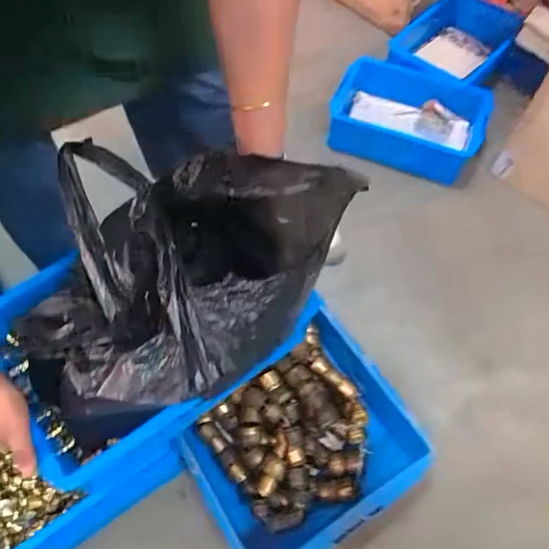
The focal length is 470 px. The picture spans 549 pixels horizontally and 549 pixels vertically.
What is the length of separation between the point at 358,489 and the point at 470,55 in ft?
4.107

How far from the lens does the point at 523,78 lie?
4.527 ft

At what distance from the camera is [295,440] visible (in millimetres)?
765

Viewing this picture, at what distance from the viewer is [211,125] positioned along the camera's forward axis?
65.8cm

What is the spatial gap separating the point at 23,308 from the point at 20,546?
0.363 m

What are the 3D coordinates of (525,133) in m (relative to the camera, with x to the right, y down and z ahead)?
(0.567, -0.319, 1.105)

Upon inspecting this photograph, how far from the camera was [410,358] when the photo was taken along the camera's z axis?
49.51 inches

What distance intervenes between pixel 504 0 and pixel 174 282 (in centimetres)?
142.8

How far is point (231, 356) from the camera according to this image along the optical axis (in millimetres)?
401

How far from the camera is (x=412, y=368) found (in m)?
1.236

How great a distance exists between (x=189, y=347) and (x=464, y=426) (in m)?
0.992

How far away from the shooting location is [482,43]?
1392 mm

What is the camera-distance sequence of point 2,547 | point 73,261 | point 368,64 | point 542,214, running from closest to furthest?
1. point 73,261
2. point 2,547
3. point 542,214
4. point 368,64

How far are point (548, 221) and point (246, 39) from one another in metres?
0.998

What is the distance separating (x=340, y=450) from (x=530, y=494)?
607 mm

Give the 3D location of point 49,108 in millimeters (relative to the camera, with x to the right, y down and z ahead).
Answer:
(-287, -212, 596)

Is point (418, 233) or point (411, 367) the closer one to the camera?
point (411, 367)

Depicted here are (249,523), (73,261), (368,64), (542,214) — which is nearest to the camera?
(73,261)

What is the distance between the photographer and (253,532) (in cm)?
76.6

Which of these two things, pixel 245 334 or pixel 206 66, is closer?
pixel 245 334

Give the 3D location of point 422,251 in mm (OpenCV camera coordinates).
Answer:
(433, -66, 1404)

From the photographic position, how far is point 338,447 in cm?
85.1

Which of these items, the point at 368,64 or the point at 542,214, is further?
the point at 368,64
